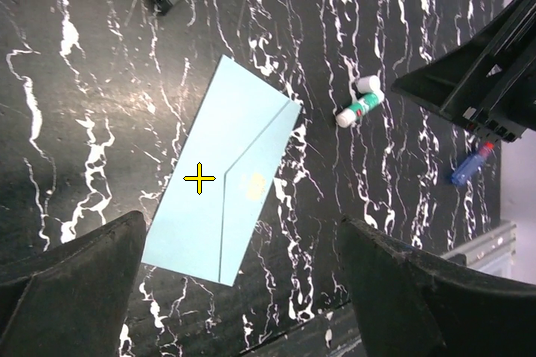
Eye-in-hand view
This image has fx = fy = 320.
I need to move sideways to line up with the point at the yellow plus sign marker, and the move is 1.7 inches to the left.
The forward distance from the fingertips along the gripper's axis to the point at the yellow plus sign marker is 5.0 inches.
